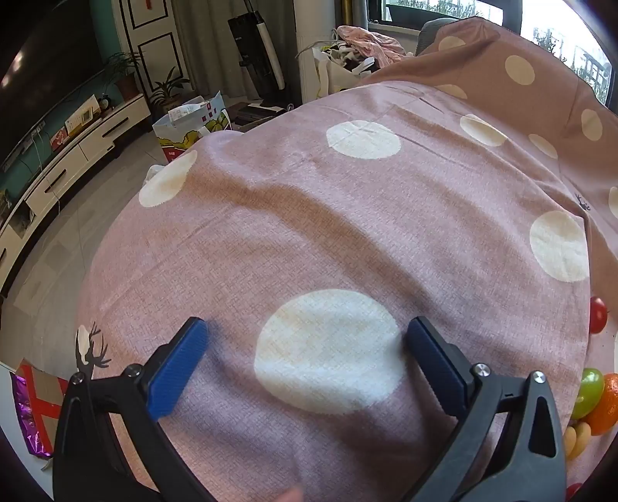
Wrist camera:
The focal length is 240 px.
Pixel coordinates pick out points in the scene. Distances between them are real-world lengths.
How much distance lies between pixel (x=282, y=193) and pixel (x=362, y=220), point to point? No need to be exact. Don't use digits.
Fifty-two millimetres.
Depth reading at pixel (x=353, y=104)? No need to be exact. Don't use digits.
Two hundred thirty-six millimetres.
If I'm looking through this camera, how far away is pixel (x=504, y=306)? No need to be exact. Don't use digits.
Ninety-eight millimetres.
Report the depth value at pixel (x=426, y=419). No need to be exact. Don't use digits.
Seventy-five millimetres.
